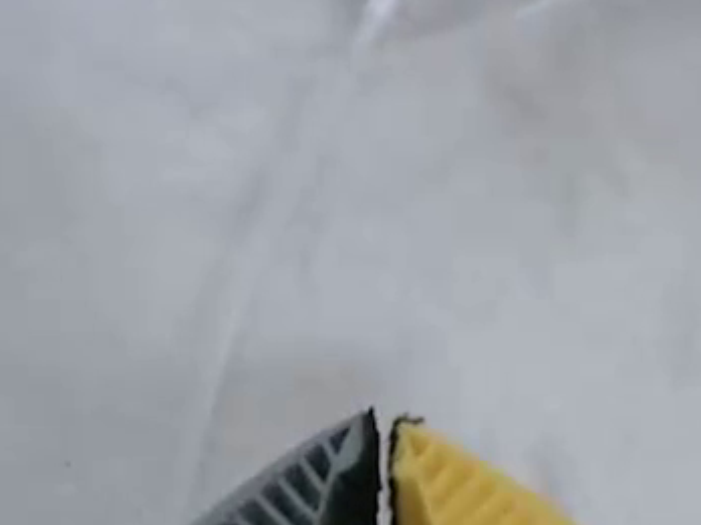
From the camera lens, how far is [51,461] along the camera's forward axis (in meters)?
0.17

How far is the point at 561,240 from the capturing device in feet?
0.49

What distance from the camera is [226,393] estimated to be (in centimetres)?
16.2

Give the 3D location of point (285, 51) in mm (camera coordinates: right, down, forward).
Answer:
(-11, -37, 162)

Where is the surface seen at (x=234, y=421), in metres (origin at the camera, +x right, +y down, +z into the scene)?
(-0.020, 0.028, 0.161)

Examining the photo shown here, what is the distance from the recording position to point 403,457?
123mm

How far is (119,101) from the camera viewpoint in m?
0.17

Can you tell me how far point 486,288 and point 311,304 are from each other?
0.100 ft

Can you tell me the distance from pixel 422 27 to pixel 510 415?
0.222 feet

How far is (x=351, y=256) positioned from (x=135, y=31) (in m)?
0.06

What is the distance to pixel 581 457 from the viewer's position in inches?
5.72

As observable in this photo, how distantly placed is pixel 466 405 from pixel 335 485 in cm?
4.4

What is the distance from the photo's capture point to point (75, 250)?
0.17 metres

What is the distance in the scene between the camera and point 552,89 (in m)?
0.15

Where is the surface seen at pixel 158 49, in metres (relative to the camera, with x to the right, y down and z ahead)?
(-0.034, -0.038, 0.168)

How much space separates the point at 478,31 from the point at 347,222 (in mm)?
39

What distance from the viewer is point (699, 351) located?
141 mm
